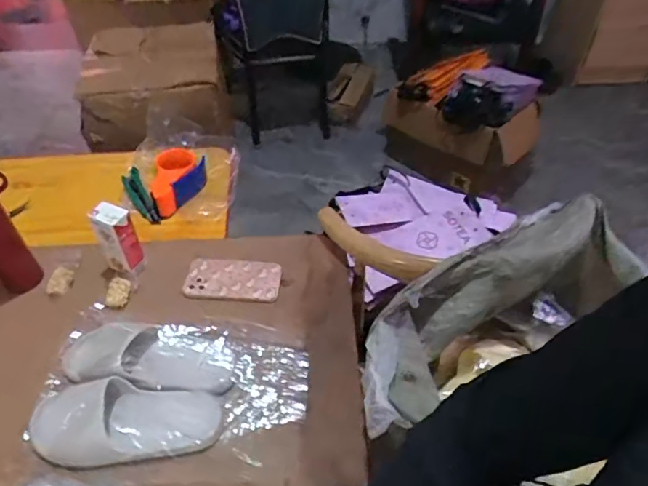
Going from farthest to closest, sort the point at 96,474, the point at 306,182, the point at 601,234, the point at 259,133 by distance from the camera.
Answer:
1. the point at 259,133
2. the point at 306,182
3. the point at 601,234
4. the point at 96,474

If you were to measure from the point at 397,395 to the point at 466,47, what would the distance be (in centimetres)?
201.2

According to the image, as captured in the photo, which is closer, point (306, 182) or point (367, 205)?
point (367, 205)

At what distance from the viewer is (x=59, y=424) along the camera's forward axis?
0.657m

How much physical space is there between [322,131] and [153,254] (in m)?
1.330

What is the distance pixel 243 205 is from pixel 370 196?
0.771 meters

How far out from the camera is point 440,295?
0.777 meters

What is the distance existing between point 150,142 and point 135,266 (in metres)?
0.369

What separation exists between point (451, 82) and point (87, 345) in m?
1.365

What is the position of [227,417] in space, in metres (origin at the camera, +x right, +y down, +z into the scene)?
(-0.134, 0.240, 0.704)

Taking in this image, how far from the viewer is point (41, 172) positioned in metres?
1.113

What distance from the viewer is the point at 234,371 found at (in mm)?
743

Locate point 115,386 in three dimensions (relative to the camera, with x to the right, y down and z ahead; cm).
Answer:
(-28.7, 19.8, 70.6)

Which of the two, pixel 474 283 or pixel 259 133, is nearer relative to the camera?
pixel 474 283

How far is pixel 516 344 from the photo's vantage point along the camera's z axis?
0.881 metres

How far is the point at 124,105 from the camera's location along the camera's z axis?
1.516 metres

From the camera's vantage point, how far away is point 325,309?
0.842m

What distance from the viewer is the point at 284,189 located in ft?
5.838

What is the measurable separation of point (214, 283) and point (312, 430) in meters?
0.294

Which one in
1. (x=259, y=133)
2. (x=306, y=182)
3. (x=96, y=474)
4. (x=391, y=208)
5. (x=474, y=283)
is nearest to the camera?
(x=96, y=474)

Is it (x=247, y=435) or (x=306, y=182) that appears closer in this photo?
(x=247, y=435)

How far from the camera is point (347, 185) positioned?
6.146 ft

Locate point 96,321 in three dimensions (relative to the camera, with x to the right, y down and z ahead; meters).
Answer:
(-0.358, 0.124, 0.805)
